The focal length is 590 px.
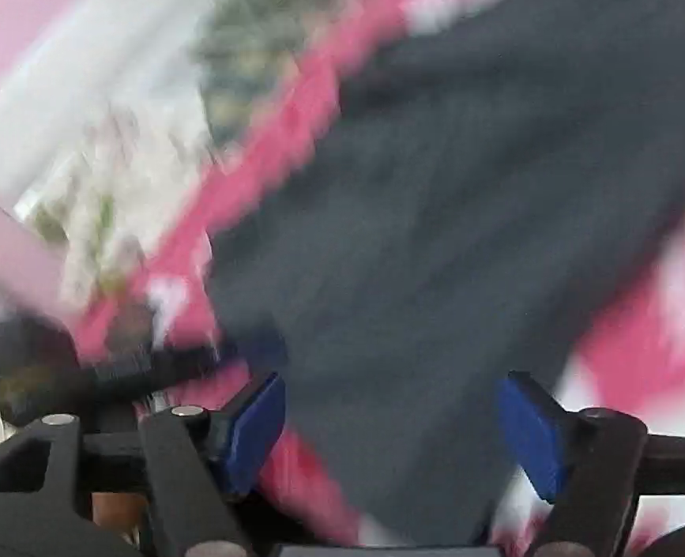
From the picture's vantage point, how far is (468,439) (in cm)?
24.2

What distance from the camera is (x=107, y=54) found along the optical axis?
109.7 centimetres

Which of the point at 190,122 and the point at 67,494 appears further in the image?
the point at 190,122

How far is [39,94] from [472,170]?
3.289ft

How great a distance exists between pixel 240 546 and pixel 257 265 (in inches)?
17.73

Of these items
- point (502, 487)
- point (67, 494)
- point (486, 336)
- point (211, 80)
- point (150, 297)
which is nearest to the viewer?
point (67, 494)

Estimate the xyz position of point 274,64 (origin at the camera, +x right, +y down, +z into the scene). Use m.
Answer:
(-0.124, -0.374, 0.981)

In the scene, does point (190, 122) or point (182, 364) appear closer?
point (182, 364)

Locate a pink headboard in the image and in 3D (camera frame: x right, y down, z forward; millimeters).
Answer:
(8, 132), at (-656, -272, 985)

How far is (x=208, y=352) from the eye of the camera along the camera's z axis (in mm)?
351

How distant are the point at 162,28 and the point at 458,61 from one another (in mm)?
967

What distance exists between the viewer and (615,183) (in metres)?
0.27

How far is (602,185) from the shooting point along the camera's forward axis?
27.1 centimetres

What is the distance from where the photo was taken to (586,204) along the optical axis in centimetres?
27.1

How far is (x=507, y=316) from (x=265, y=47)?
35.16 inches

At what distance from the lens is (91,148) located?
96.3 centimetres

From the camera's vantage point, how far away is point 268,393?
0.367 ft

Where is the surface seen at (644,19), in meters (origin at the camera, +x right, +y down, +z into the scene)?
(0.197, -0.170, 0.323)
